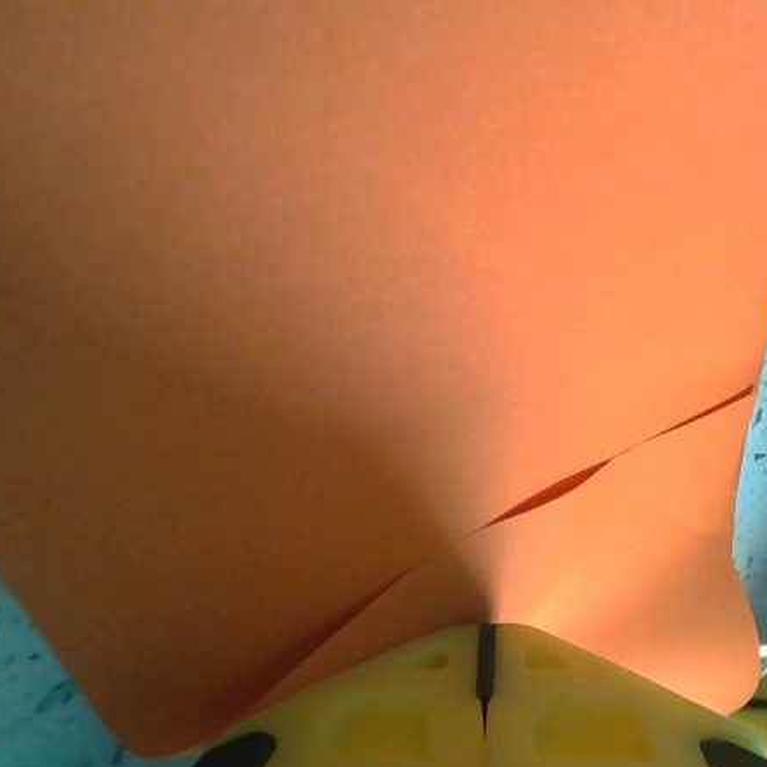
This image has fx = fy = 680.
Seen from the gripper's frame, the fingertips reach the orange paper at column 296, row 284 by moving 17 mm left, 56 mm up and 10 mm back.
